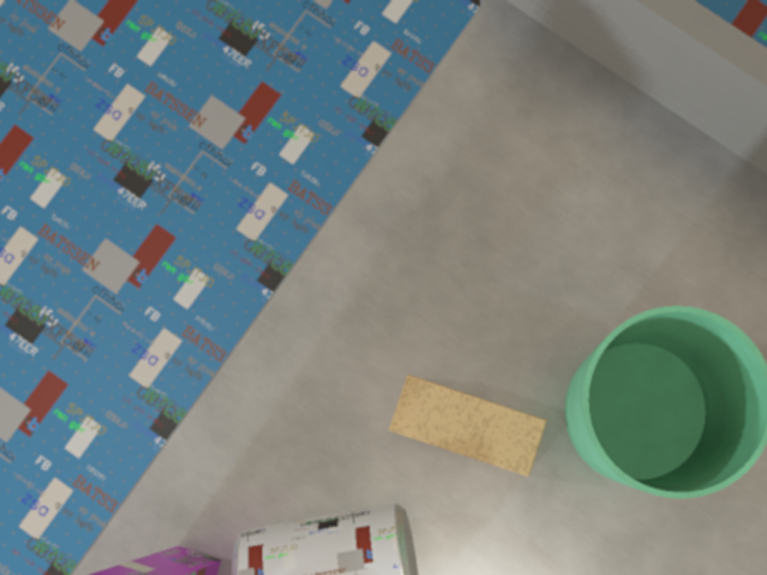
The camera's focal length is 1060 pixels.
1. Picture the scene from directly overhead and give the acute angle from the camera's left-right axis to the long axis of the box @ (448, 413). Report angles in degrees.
around 19°
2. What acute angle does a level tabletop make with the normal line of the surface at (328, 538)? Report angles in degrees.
around 50°
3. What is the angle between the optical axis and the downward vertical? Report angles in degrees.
around 10°
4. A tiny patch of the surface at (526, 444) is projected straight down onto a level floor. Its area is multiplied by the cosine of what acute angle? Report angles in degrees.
around 0°
